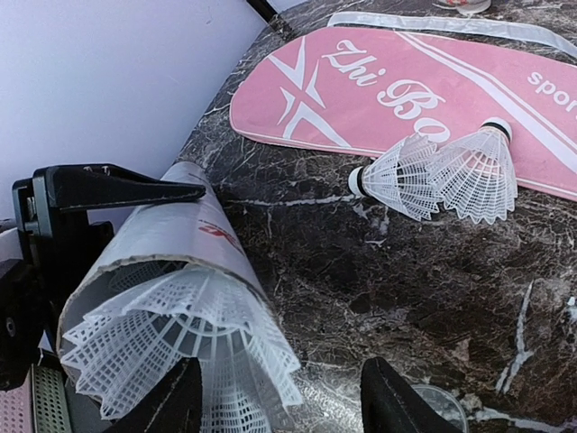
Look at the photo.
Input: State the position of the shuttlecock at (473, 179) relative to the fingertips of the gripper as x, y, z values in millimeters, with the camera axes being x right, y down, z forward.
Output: [140, -79, 100]
